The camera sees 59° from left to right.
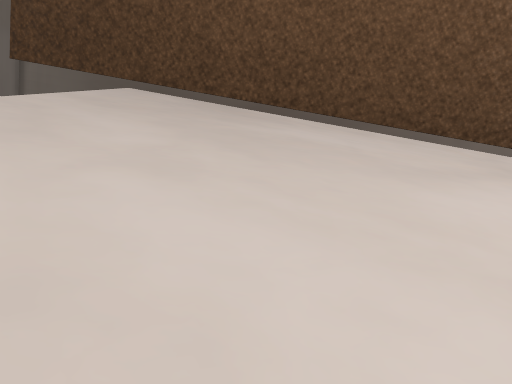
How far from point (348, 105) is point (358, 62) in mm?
100

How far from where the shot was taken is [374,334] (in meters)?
0.17

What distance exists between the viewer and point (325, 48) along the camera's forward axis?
106.4 centimetres

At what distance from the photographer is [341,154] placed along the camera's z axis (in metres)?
0.56

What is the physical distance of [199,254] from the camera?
21.1 cm

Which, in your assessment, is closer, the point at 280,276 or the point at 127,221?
the point at 280,276

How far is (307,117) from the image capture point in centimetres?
204.4

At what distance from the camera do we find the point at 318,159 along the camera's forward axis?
1.652 feet

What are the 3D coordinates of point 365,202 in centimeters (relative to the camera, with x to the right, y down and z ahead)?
(8.5, 0.8, 35.5)

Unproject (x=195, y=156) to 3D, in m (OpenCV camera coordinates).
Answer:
(-0.055, -0.032, 0.413)

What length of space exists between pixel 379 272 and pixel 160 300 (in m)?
0.11

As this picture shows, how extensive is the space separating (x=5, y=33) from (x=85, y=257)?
222.1 cm

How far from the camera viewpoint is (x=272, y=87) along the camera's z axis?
3.612 ft

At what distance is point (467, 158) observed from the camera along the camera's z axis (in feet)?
2.44

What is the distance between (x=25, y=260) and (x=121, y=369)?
76 mm

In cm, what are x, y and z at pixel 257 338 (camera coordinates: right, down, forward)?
(0.1, 4.9, 15.4)

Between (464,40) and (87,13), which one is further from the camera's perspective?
(87,13)

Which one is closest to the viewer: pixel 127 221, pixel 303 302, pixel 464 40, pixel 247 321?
pixel 247 321

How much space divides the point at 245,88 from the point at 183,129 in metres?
0.59

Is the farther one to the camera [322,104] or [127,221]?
[322,104]

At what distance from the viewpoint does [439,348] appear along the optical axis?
0.17 meters

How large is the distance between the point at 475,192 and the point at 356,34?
68.1 cm

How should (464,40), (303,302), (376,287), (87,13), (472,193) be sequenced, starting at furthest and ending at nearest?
(87,13) → (464,40) → (472,193) → (376,287) → (303,302)
